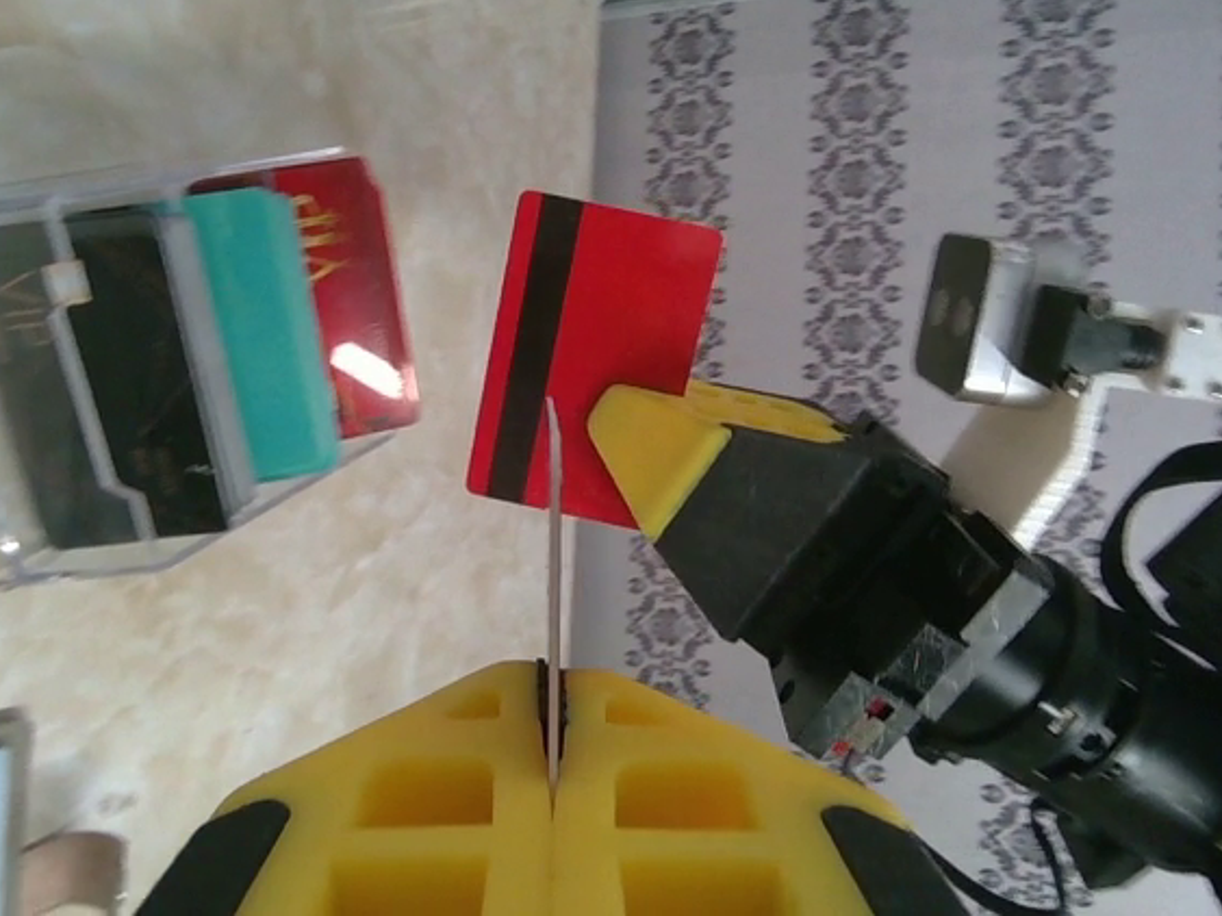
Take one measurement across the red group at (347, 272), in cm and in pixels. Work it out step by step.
Real span ≈ 9.1 cm
Edge pixels: (315, 163), (395, 429)
Apparent span = √((395 − 315)² + (429 − 163)²) = 278 px
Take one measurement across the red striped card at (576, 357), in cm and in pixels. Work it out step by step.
Real span ≈ 5.3 cm
Edge pixels: (493, 340), (687, 381)
Apparent span = √((687 − 493)² + (381 − 340)²) = 198 px
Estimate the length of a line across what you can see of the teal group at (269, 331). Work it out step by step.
Real span ≈ 8.6 cm
Edge pixels: (234, 189), (305, 473)
Apparent span = √((305 − 234)² + (473 − 189)²) = 293 px
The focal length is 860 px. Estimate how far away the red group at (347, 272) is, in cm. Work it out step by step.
Distance from the camera = focal length × real span / apparent span = 860 × 9.1 / 278 = 28.2 cm
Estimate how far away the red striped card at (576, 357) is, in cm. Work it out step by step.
Distance from the camera = focal length × real span / apparent span = 860 × 5.3 / 198 = 23.0 cm
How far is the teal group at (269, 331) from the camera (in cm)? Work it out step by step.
Distance from the camera = focal length × real span / apparent span = 860 × 8.6 / 293 = 25.2 cm
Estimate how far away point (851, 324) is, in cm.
65.5
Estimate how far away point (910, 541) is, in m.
0.21
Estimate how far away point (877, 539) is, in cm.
21.4
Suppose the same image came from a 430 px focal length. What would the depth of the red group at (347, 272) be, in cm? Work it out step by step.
Distance from the camera = focal length × real span / apparent span = 430 × 9.1 / 278 = 14.1 cm
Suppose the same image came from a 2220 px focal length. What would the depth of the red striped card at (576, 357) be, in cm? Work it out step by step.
Distance from the camera = focal length × real span / apparent span = 2220 × 5.3 / 198 = 59.4 cm
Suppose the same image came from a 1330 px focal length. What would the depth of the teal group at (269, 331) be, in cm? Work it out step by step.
Distance from the camera = focal length × real span / apparent span = 1330 × 8.6 / 293 = 39.0 cm
